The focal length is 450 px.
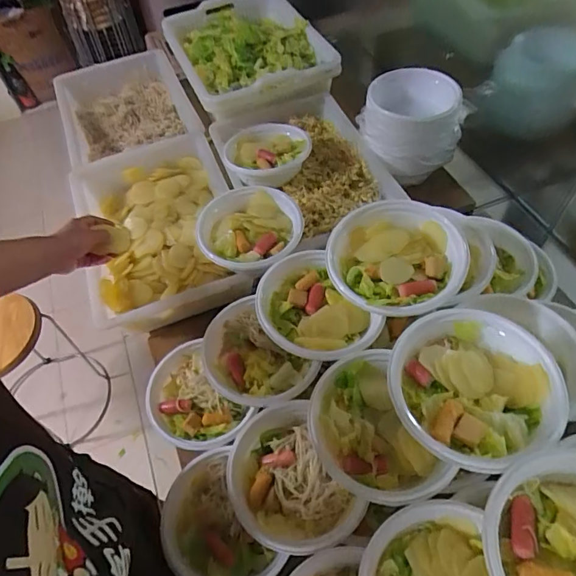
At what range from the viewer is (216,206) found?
82.5cm

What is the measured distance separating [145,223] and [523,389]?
29.58 inches

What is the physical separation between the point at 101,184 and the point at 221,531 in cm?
82.0

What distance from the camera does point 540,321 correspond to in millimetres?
602

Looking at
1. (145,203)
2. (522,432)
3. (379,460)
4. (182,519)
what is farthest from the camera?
(145,203)

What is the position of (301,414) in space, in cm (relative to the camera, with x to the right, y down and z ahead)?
(1.7, 16.7, 60.2)

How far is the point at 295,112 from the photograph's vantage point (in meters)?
1.356

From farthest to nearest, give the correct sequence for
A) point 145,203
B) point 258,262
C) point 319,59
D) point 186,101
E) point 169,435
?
point 319,59, point 186,101, point 145,203, point 258,262, point 169,435

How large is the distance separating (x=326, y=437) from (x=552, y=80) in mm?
1060

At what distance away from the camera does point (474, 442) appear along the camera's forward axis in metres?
0.446

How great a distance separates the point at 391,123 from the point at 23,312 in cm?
120.0

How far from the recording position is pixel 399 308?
53.8 cm

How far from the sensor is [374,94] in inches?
47.68

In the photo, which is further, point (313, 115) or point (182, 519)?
point (313, 115)

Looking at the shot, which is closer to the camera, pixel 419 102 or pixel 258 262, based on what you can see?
pixel 258 262

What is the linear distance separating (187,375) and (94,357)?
4.090 ft

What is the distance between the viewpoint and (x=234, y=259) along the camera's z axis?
0.723 meters

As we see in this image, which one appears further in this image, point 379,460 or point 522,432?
point 379,460

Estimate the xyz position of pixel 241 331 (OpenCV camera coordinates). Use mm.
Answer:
(-70, 65, 682)

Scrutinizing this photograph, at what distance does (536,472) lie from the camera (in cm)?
41.6

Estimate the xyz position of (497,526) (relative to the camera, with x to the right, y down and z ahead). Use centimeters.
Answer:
(17.9, 20.4, 38.8)

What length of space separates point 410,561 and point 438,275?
1.066ft

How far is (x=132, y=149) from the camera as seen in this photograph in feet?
3.833
